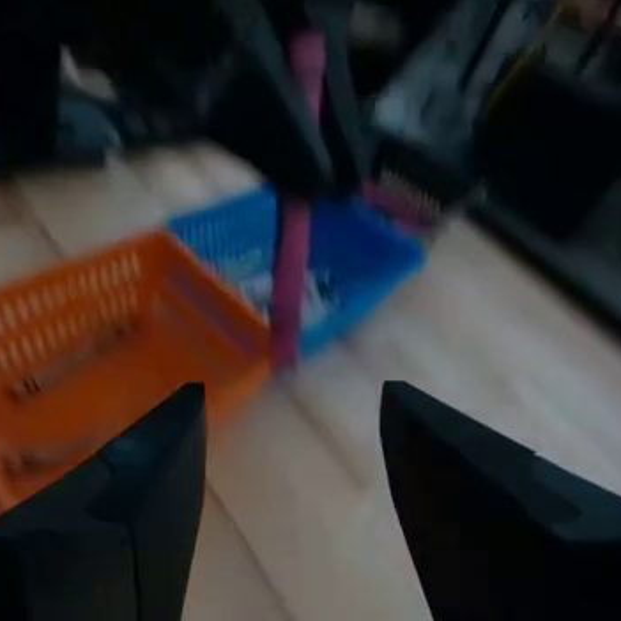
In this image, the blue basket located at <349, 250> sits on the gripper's right.
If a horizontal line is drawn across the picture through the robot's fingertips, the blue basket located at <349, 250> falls above it.
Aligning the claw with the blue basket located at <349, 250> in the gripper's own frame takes 7 centimeters right and 6 centimeters down.
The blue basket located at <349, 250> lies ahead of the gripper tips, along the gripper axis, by 31 centimeters.
